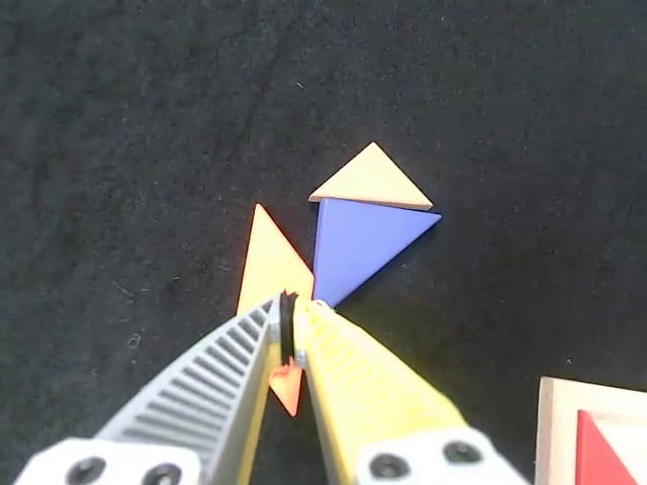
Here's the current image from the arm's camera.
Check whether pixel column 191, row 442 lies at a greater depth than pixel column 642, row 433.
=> nope
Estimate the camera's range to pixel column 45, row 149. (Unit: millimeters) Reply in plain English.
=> The depth is 169 mm.
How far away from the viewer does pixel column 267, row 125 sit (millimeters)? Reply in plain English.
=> About 184 mm from the camera.
